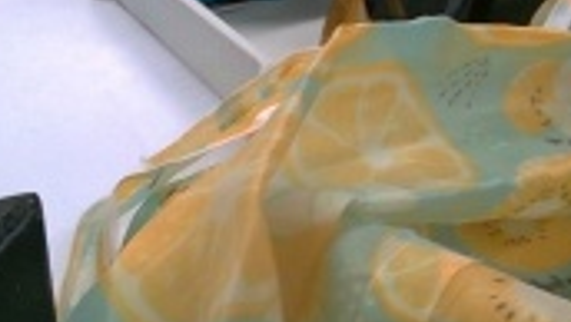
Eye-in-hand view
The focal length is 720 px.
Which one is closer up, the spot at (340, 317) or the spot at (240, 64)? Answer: the spot at (340, 317)
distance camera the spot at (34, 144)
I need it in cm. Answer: about 27.3 centimeters
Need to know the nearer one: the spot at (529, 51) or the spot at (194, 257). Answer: the spot at (194, 257)
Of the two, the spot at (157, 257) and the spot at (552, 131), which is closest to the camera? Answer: the spot at (157, 257)
